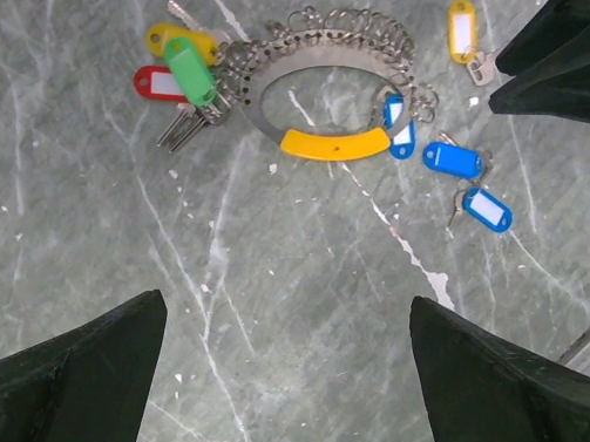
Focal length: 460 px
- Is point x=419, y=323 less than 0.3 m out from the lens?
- yep
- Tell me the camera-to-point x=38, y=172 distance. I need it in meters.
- about 0.301 m
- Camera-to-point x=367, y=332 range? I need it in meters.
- about 0.354 m
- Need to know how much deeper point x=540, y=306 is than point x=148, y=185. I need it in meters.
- about 0.072 m
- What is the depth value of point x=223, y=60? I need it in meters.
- about 0.325 m
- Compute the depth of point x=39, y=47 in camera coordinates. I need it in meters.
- about 0.299 m
